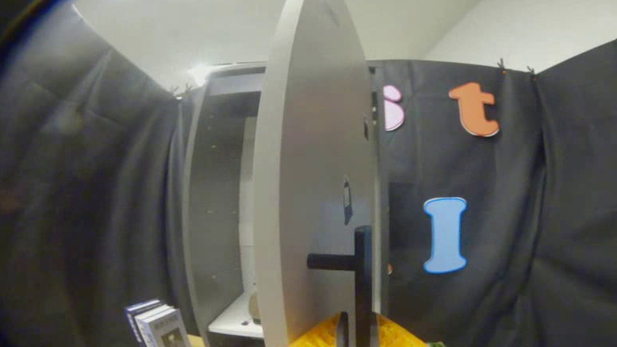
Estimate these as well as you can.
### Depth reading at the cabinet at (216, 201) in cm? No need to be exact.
59 cm.

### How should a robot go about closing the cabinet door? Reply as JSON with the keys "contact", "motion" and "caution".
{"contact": "the face or free edge of the door", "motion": "push it gently along its hinge arc towards the cabinet", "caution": "keep the gripper clear of the gap as the door shuts"}

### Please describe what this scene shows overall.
A tall grey cabinet stands with its door swung open towards the camera, against dark hanging fabric. Colourful cut-out letters decorate the fabric on the right, and some book-like items are at the lower left. Something bright yellow-orange shows at the bottom edge.

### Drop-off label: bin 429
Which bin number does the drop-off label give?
The drop-off label gives bin 429.

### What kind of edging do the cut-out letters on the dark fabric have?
A thin, pale outline

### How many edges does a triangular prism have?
A triangular prism has nine edges.

